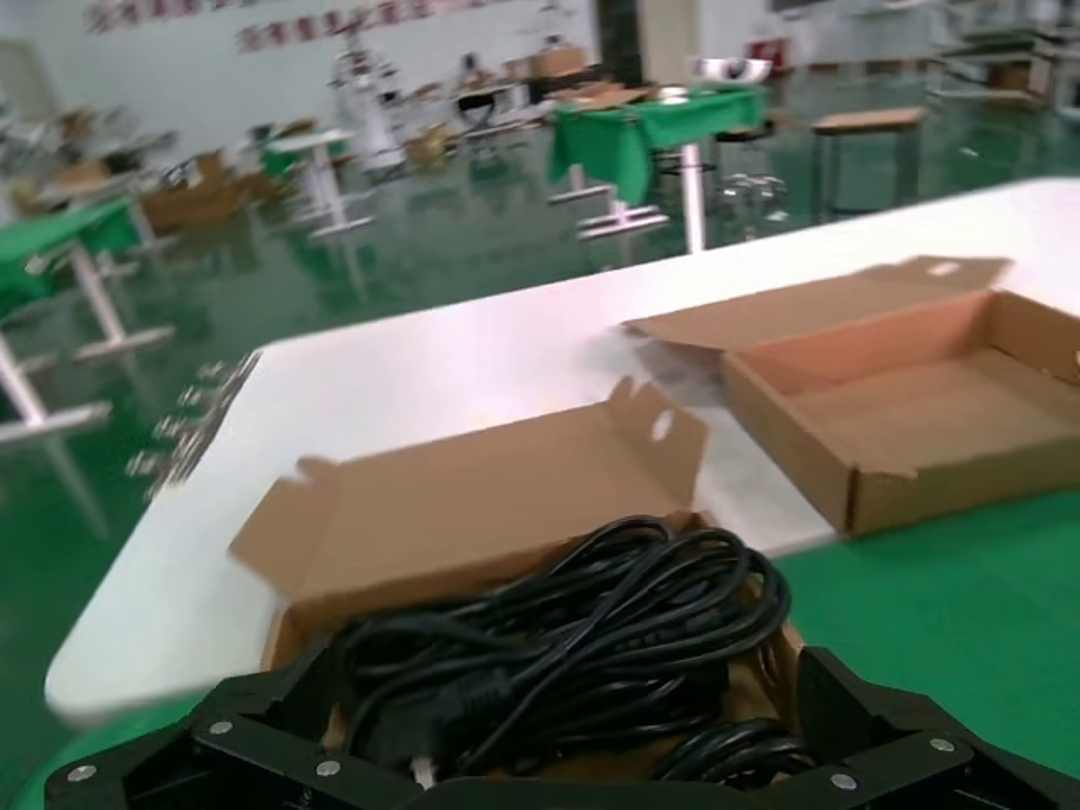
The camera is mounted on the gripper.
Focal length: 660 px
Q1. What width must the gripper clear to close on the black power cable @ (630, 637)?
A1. Around 9.6 centimetres

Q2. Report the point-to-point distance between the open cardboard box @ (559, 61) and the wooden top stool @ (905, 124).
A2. Around 255.7 centimetres

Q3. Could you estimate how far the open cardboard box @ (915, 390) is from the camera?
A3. Around 52.4 centimetres

